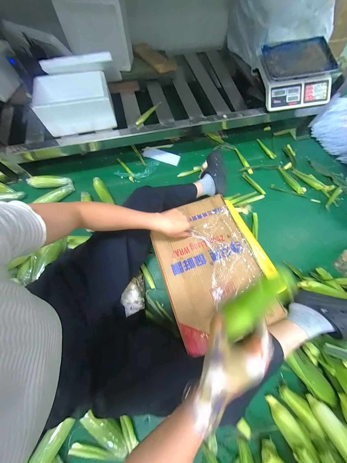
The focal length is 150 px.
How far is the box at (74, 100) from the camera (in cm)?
66.1
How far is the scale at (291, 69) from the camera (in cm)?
78.0
